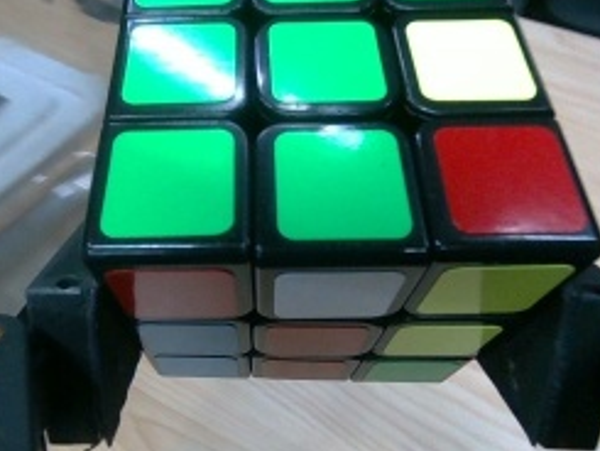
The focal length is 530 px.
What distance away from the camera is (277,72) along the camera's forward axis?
75mm

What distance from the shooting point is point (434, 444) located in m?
0.247

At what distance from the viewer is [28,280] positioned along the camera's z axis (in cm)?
28.5

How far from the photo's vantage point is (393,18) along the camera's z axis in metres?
0.080

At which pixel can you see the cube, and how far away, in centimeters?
[319,133], 7.1 centimeters

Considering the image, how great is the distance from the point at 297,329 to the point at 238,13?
50 millimetres

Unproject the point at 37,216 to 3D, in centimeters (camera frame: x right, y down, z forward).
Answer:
(-16.2, -0.5, 31.4)

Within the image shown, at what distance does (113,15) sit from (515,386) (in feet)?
0.918

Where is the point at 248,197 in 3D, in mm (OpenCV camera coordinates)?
(-7, -4, 67)

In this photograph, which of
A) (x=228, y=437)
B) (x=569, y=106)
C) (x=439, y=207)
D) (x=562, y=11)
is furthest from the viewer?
(x=562, y=11)

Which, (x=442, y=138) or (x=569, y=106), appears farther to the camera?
(x=569, y=106)

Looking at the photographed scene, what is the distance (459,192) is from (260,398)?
208 mm

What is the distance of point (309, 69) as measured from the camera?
0.247 feet

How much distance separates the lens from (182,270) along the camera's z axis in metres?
0.066

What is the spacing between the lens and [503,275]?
0.230 ft

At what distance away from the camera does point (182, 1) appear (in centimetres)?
8.0

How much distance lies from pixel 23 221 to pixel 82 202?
0.120 ft

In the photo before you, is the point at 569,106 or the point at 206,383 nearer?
the point at 206,383
